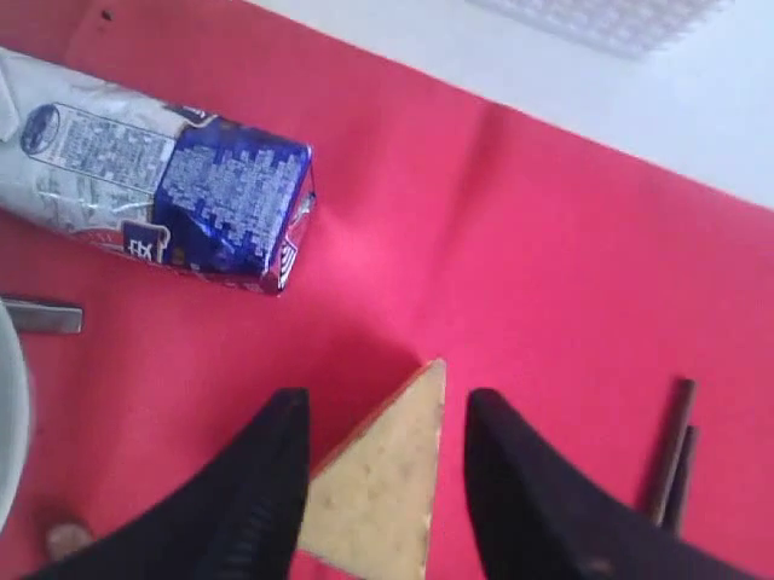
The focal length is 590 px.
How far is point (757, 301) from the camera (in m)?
0.23
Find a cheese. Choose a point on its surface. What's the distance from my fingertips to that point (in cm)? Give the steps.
Where the fingertips would meet: pixel (392, 433), depth ≈ 12.0 cm
Cheese: pixel (374, 496), depth ≈ 17.4 cm
Forward = object depth − fingertip depth = 17.4 − 12.0 = 5.4 cm
Right of the fingertips ≈ -0.5 cm
Down from the fingertips ≈ 3.3 cm
Straight-line distance = √(forward² + right² + down²) = √(5.4² + (-0.5)² + 3.3²) = 6.3 cm
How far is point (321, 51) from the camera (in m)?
0.23
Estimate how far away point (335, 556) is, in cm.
17.1
